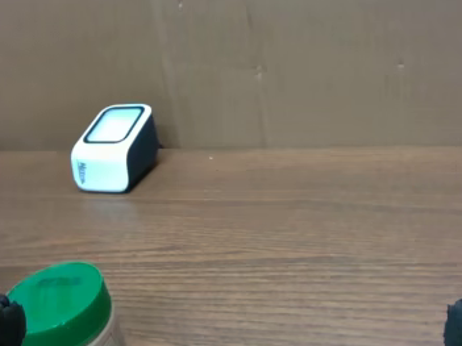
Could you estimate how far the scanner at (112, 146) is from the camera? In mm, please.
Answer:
574 millimetres
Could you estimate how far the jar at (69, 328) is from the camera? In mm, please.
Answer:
253 millimetres
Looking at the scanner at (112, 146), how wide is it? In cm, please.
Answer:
12.0 centimetres
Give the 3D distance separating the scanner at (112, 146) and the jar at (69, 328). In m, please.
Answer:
0.350 metres
